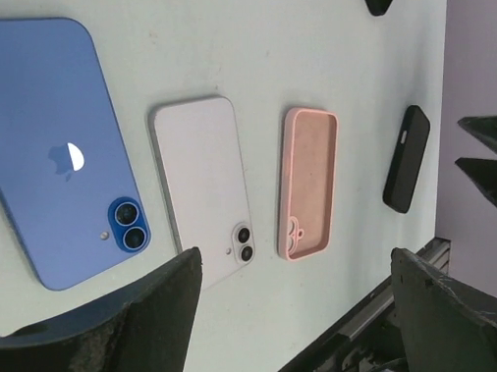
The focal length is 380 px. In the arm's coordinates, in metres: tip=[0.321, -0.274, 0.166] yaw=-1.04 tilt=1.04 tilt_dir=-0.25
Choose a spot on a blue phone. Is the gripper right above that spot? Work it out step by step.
Blue phone: at (51, 160)
Where the gripper would land: (119, 209)
Error right in the picture: about -0.034 m
Error up in the picture: about 0.034 m
Picture right, in the arm's axes = (cos(yaw), sin(yaw)) = (cos(-1.04), sin(-1.04)) = (0.506, -0.862)
Picture up, in the arm's axes = (-sin(yaw), cos(yaw)) = (0.862, 0.506)
Move = error right * picture right + error up * picture up = -0.034 * (0.506, -0.862) + 0.034 * (0.862, 0.506) = (0.012, 0.047) m
Target = tip + move = (0.321, -0.274) + (0.012, 0.047) = (0.333, -0.227) m
Length of the move = sqrt(0.012^2 + 0.047^2) = 0.049 m
Lined up (within 0.02 m)? 0.049 >= 0.02, so no
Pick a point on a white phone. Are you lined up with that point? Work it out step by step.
White phone: at (202, 185)
Where the gripper would land: (119, 209)
Error right in the picture: about 0.067 m
Error up in the picture: about 0.007 m
Picture right, in the arm's axes = (cos(yaw), sin(yaw)) = (cos(-1.04), sin(-1.04)) = (0.506, -0.862)
Picture up, in the arm's axes = (-sin(yaw), cos(yaw)) = (0.862, 0.506)
Move = error right * picture right + error up * picture up = 0.067 * (0.506, -0.862) + 0.007 * (0.862, 0.506) = (0.040, -0.054) m
Target = tip + move = (0.321, -0.274) + (0.040, -0.054) = (0.361, -0.328) m
Length of the move = sqrt(0.040^2 + (-0.054)^2) = 0.067 m
Lined up (within 0.02 m)? 0.067 >= 0.02, so no
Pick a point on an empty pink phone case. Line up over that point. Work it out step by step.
Empty pink phone case: at (308, 185)
Where the gripper would land: (119, 209)
Error right in the picture: about 0.199 m
Error up in the picture: about -0.009 m (as if seen from straight overhead; perspective puts the point's pixel above the landing spot)
Picture right, in the arm's axes = (cos(yaw), sin(yaw)) = (cos(-1.04), sin(-1.04)) = (0.506, -0.862)
Picture up, in the arm's axes = (-sin(yaw), cos(yaw)) = (0.862, 0.506)
Move = error right * picture right + error up * picture up = 0.199 * (0.506, -0.862) + (-0.009) * (0.862, 0.506) = (0.093, -0.176) m
Target = tip + move = (0.321, -0.274) + (0.093, -0.176) = (0.414, -0.450) m
Length of the move = sqrt(0.093^2 + (-0.176)^2) = 0.199 m
Already lined up (within 0.02 m)? 0.199 >= 0.02, so no
